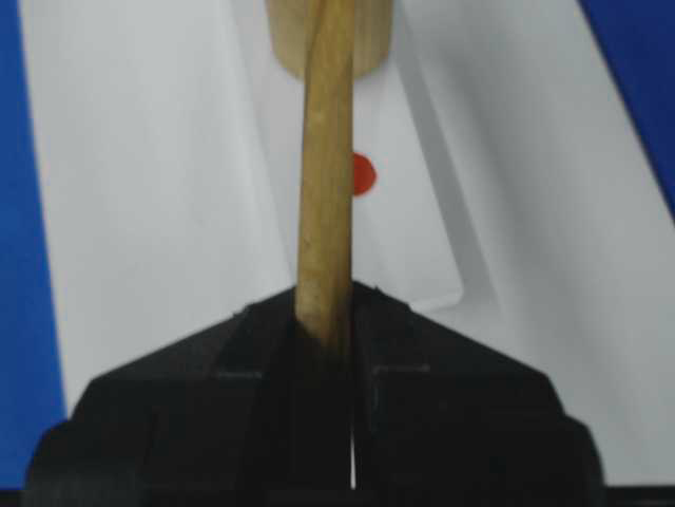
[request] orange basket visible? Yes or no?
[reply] No
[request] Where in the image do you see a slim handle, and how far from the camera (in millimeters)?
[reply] (324,190), 128 mm
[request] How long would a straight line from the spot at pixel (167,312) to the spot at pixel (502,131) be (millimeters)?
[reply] 145 mm
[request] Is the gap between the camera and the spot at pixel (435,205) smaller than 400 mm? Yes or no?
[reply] Yes
